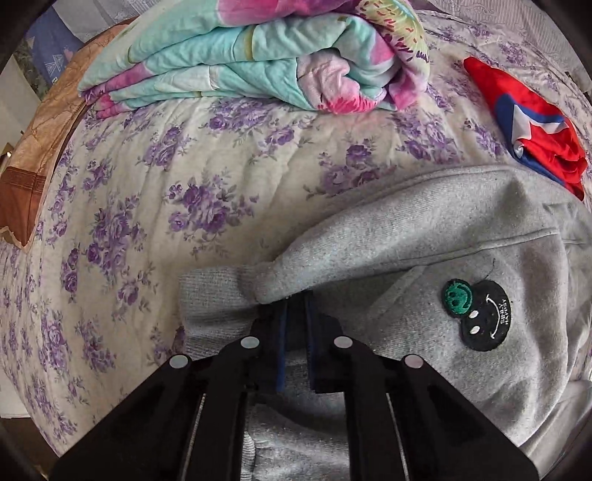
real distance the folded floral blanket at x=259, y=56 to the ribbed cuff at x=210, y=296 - 17.6 centimeters
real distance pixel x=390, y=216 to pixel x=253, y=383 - 8.2 centimeters
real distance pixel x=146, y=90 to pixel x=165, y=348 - 25.1 centimeters
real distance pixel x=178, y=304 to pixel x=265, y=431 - 8.9 centimeters
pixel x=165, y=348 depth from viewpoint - 11.5 centimeters
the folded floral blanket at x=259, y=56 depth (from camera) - 13.2 centimeters
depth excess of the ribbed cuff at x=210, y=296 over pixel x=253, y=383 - 4.7 centimeters
